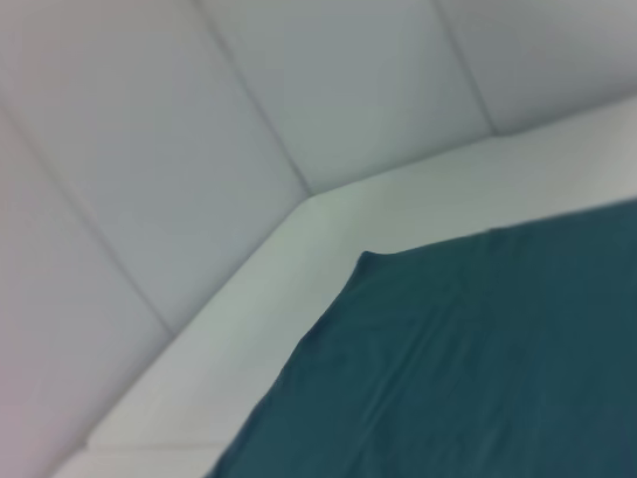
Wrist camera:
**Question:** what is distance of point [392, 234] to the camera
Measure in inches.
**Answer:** 37 inches

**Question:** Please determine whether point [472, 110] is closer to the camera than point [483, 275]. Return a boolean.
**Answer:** false

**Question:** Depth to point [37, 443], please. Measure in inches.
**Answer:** 36 inches

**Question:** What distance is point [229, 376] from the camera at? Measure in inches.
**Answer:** 33 inches

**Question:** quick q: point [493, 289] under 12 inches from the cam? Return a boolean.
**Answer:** false

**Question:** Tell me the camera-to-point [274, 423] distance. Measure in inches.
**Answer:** 27 inches

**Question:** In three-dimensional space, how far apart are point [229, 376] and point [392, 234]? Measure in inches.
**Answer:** 11 inches

